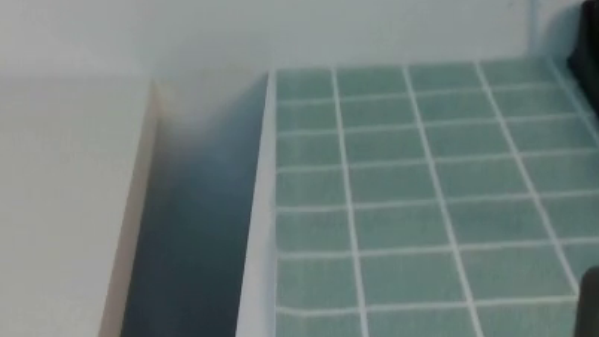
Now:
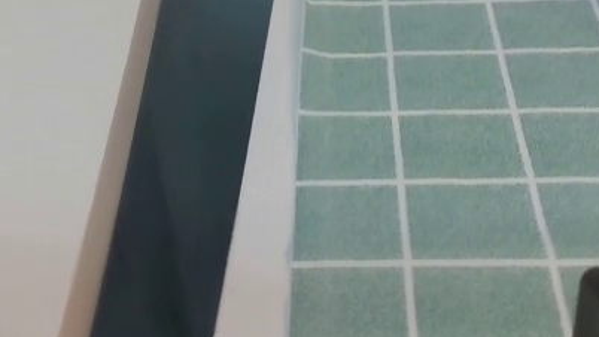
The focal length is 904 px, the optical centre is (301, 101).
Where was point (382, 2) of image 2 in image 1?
[352, 252]
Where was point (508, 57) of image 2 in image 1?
[479, 309]
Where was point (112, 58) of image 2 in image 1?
[85, 323]
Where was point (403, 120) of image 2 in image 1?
out of view
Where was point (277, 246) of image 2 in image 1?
out of view
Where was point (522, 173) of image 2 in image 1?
out of view
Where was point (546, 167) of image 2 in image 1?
out of view
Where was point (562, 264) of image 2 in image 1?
out of view
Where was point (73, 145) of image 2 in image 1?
out of view
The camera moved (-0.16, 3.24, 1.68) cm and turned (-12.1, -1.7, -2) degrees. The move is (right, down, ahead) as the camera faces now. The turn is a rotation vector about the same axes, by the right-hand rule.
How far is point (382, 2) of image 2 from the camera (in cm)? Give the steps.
In image 1: (352, 252)
Lens distortion: small
With the camera's turn undone = (352, 252) rotated by (12.1, 1.7, 2) degrees = (376, 62)
Disparity in y = 62 − 2 = 60 px
Pixels from centre = 62 − 101 = -39 px
Depth = (focal length × move down − pixels from centre × move ahead) / disparity = (904 × 3.24 − (-39) × 1.68) / 60 = (2928.96 − (-65.52)) / 60 = 2994.48 / 60 = 49.9 cm
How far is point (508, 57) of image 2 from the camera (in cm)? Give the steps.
In image 1: (479, 309)
Lens distortion: small
With the camera's turn undone = (479, 309) rotated by (12.1, 1.7, 2) degrees = (498, 122)
Disparity in y = 122 − 57 = 65 px
Pixels from centre = 122 − 101 = 21 px
Depth = (focal length × move down − pixels from centre × move ahead) / disparity = (904 × 3.24 − 21 × 1.68) / 65 = (2928.96 − 35.28) / 65 = 2893.68 / 65 = 44.5 cm
